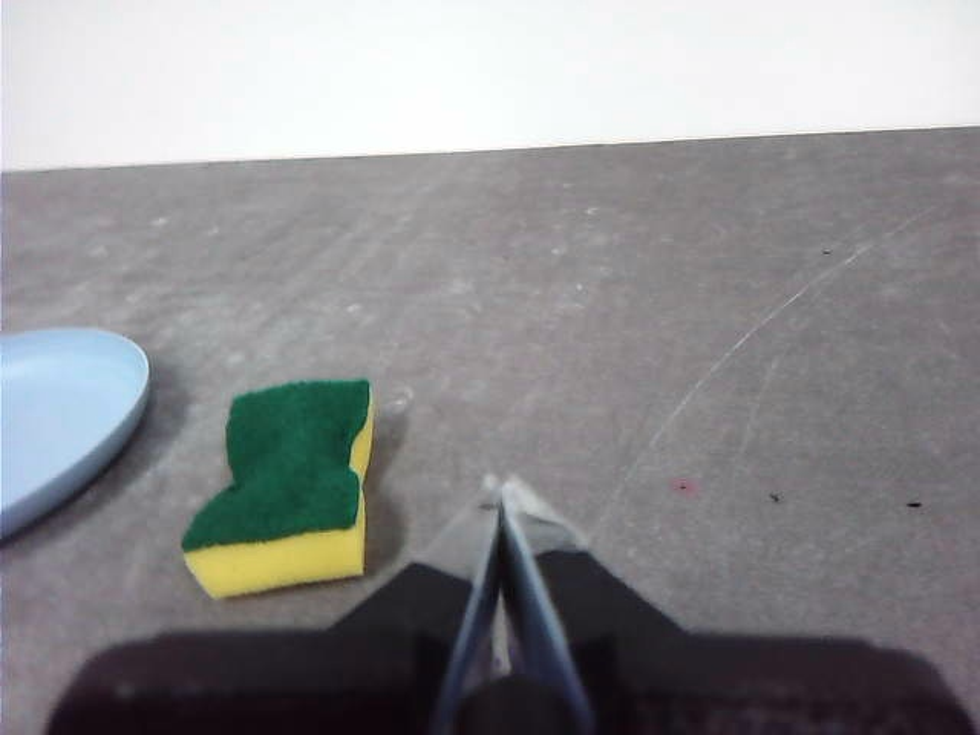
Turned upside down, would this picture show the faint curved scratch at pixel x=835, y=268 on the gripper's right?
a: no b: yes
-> a
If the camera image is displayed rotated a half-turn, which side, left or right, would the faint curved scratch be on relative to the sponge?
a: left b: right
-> a
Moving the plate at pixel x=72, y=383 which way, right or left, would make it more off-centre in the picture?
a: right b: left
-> b
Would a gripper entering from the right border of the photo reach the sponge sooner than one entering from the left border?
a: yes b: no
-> b
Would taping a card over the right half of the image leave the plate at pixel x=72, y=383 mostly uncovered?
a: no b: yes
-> b
